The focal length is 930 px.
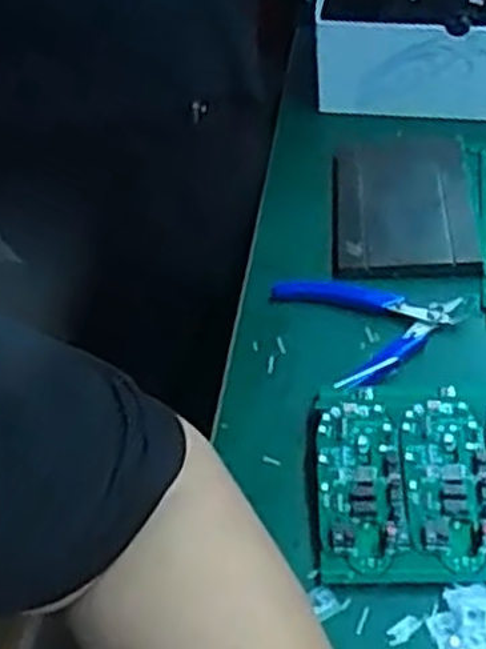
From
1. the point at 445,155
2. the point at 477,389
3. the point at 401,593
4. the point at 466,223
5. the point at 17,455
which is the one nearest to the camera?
the point at 17,455

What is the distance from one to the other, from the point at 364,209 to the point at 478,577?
272mm

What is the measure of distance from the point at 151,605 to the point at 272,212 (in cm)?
34.3

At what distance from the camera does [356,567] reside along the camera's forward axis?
0.488 m

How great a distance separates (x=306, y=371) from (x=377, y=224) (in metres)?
0.127

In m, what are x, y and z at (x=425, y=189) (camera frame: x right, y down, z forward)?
(0.134, -0.099, 0.674)

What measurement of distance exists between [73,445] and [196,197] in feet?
1.154

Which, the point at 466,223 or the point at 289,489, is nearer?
the point at 289,489

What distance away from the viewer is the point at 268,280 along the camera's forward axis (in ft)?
2.083

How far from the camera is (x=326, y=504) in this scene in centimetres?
50.6

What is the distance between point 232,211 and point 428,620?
338 mm

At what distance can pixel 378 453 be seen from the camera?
0.519m

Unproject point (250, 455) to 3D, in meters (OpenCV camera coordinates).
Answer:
(0.005, 0.075, 0.545)

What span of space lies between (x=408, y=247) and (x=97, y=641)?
1.121 ft

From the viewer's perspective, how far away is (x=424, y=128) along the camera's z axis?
0.752m

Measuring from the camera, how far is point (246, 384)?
58.5 centimetres

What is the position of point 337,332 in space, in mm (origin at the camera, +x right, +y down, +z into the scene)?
(61, 5, 602)

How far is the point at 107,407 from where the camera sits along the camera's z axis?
399 mm

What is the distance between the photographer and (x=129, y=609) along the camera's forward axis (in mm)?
397

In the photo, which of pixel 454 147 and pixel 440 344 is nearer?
pixel 440 344

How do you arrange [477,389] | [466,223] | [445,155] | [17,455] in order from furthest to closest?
[445,155] > [466,223] > [477,389] > [17,455]

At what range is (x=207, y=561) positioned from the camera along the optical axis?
0.405 meters
